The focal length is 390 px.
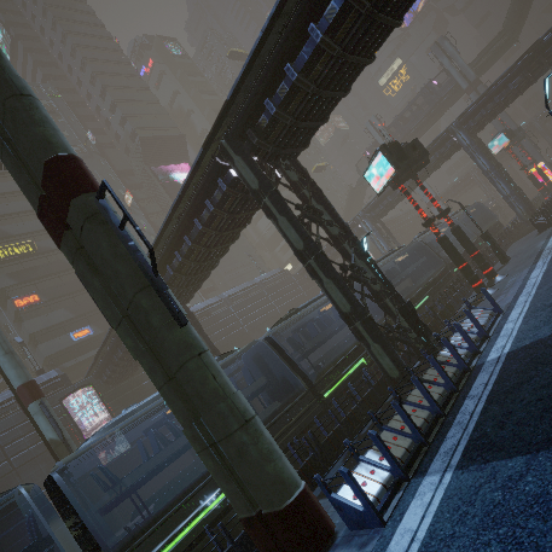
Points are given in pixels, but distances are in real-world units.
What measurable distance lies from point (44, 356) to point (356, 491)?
43566 mm

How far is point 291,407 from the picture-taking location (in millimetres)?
13605

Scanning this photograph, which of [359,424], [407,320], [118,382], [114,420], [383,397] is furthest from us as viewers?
[118,382]

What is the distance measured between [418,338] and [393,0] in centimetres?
1127

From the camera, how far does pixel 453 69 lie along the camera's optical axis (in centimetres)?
5607

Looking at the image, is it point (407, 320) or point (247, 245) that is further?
point (247, 245)

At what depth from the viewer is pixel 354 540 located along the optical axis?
7.04m

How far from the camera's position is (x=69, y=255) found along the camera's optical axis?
9.96 m

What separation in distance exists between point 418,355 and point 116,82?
235ft

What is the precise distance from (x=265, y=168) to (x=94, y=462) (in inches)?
1069

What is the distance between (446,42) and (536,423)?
63.7 m

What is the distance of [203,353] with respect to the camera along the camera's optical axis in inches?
330

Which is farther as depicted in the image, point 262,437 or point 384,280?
point 384,280

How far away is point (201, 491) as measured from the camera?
10.6 metres

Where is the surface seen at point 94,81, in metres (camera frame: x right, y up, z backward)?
(-29.61, 31.77, -68.31)

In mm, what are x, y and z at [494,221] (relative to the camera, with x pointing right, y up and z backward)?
(22137, 5385, -38193)

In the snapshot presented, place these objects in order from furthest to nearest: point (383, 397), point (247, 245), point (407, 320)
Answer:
1. point (247, 245)
2. point (407, 320)
3. point (383, 397)

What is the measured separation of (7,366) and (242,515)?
56.4 feet

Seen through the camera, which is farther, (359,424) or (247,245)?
(247,245)

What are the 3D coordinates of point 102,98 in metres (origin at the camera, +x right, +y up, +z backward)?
(-28.59, 29.16, -68.43)

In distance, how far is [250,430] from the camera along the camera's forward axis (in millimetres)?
7884

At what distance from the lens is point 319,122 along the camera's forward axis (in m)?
15.2

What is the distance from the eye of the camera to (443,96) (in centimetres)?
5853
